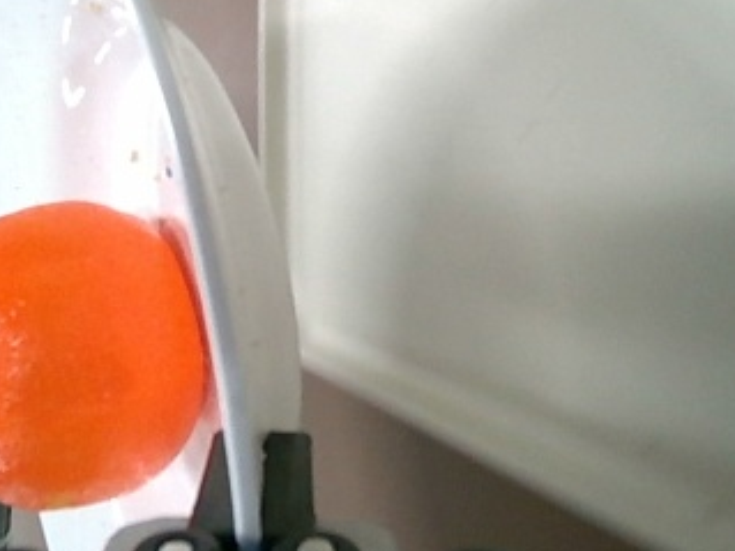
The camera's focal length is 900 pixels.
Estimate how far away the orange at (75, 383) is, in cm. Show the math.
Real span ≈ 6.6 cm
Edge pixels: (40, 205), (99, 499)
Apparent span = √((99 - 40)² + (499 - 205)²) = 300 px
Distance from the camera = focal length · real span / apparent span = 900 · 6.6 / 300 = 19.8 cm
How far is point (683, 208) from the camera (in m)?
0.193
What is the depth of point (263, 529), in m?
0.126
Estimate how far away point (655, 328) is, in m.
0.199
